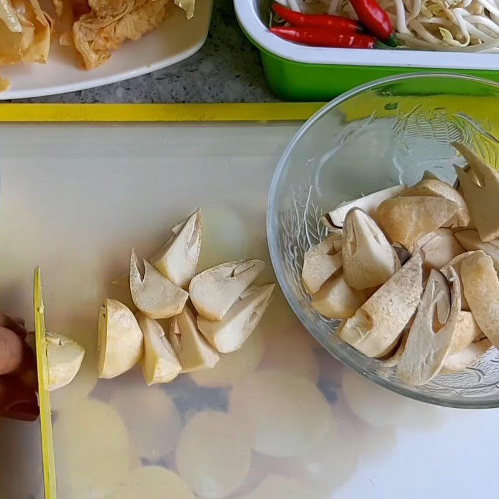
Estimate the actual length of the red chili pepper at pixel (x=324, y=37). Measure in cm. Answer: 4.9 cm
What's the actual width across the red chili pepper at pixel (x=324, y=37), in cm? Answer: 0.9 cm
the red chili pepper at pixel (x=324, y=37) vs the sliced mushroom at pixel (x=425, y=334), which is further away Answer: the red chili pepper
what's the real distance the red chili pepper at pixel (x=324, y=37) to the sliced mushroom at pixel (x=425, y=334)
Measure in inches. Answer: 5.9 in
